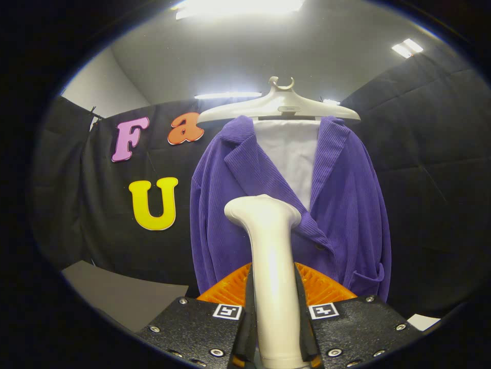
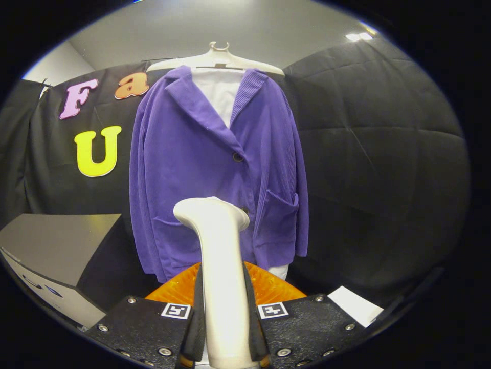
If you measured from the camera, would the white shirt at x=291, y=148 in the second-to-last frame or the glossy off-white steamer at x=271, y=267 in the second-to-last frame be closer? glossy off-white steamer
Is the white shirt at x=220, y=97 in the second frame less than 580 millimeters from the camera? yep
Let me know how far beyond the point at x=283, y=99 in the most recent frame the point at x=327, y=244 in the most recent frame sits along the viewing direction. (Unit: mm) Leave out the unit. 385
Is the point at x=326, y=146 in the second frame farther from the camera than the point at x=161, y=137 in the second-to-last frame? nope
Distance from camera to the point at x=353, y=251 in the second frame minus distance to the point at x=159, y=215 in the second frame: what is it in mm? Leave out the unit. 302
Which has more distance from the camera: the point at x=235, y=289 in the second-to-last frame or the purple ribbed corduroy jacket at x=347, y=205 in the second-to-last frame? purple ribbed corduroy jacket at x=347, y=205 in the second-to-last frame
